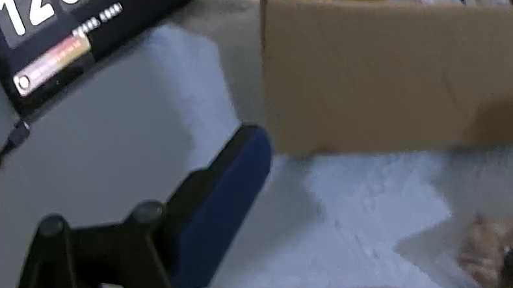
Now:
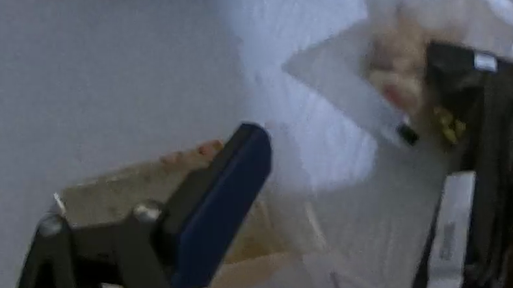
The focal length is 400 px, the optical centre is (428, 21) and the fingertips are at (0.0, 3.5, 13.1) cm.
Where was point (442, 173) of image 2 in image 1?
out of view
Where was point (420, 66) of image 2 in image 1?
[499, 263]
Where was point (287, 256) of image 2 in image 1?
out of view
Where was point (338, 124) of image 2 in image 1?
out of view
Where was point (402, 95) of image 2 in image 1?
[485, 278]
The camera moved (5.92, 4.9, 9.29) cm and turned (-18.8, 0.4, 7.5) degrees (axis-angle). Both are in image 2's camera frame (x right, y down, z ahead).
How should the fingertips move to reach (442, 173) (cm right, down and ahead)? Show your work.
In image 1: out of view, so can't triangulate
Depth by eye: about 15.6 cm
Right of the camera: about 0.5 cm
Down from the camera: about 6.3 cm
From the fingertips = (right, down, depth) - fingertips = (0.5, 6.3, 15.6) - (0.0, 3.5, 13.1) = (0.5, 2.8, 2.5) cm
Between the fingers? no
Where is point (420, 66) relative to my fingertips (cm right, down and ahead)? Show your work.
In image 1: (499, 263)
Lens distortion: too large to triangulate
Depth by eye: about 15.5 cm
Right of the camera = (x - centre x) * depth / focal length = (420 - 428) * 15.5 / 400 = -0.3 cm
Down from the camera = (y - centre y) * depth / focal length = (66 - 21) * 15.5 / 400 = 1.7 cm
From the fingertips = (right, down, depth) - fingertips = (-0.3, 1.7, 15.5) - (0.0, 3.5, 13.1) = (-0.3, -1.8, 2.4) cm
Between the fingers? no
